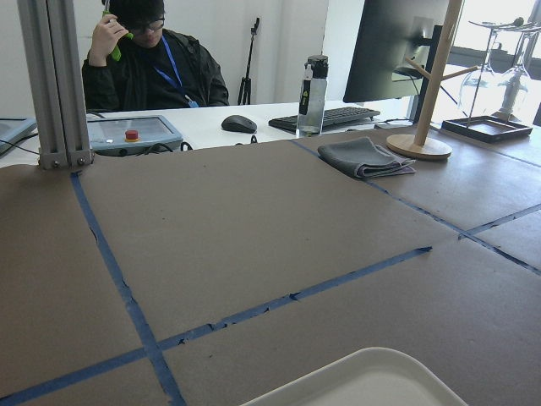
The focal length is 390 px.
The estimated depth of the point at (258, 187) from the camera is 56.8 centimetres.
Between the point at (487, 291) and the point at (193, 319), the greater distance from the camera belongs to the point at (487, 291).
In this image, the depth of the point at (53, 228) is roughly 42.3 centimetres.
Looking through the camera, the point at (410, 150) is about 75.6 centimetres away.
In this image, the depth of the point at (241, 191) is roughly 55.1 centimetres.
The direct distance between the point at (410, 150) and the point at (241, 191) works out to 38.0 centimetres.
